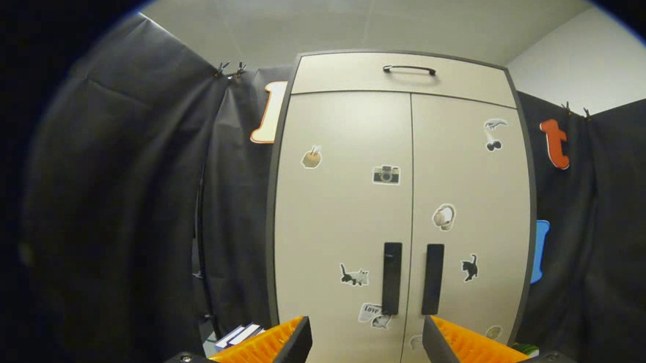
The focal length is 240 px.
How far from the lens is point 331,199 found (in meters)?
0.41

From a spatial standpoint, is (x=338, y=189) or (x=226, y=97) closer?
(x=338, y=189)

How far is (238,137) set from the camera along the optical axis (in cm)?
87.3

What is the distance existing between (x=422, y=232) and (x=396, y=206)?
0.07m

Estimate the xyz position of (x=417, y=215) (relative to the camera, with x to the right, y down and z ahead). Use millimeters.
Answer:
(161, 64, 372)

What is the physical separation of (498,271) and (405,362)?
0.930 feet

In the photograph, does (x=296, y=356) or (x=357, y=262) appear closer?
(x=296, y=356)

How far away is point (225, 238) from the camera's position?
0.79 m

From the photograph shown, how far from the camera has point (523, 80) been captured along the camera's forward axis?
1.24 meters

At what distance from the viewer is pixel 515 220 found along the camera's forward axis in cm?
32.7

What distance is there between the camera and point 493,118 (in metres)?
0.38

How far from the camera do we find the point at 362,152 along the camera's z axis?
41.8 centimetres

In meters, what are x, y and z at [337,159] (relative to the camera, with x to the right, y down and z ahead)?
(0.025, -0.045, 0.424)

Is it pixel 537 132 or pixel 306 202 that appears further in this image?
pixel 537 132

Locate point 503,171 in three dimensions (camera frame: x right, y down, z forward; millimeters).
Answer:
(339, -37, 353)

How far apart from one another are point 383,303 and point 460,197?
0.25 meters

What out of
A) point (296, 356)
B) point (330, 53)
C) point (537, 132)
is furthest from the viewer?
point (537, 132)

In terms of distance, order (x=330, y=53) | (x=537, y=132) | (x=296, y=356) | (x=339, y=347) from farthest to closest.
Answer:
(x=537, y=132), (x=330, y=53), (x=339, y=347), (x=296, y=356)

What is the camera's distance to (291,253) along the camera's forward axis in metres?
0.41

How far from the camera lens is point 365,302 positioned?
357 mm

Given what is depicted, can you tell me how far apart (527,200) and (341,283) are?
41.1 centimetres

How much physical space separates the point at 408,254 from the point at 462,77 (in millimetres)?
450

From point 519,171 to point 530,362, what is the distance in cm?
44.8
